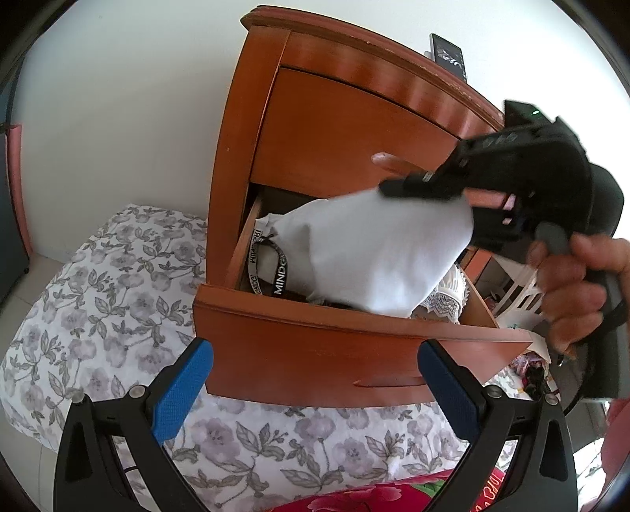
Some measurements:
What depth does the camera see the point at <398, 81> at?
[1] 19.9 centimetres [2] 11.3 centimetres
1
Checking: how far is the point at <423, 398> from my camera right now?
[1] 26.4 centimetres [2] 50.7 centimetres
1
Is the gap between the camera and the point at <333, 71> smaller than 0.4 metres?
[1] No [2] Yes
2
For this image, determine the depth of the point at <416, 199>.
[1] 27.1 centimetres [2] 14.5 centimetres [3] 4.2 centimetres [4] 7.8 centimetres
2
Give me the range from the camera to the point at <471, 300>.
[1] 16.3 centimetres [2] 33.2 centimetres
2
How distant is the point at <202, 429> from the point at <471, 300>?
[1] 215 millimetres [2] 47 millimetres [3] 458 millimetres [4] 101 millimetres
3
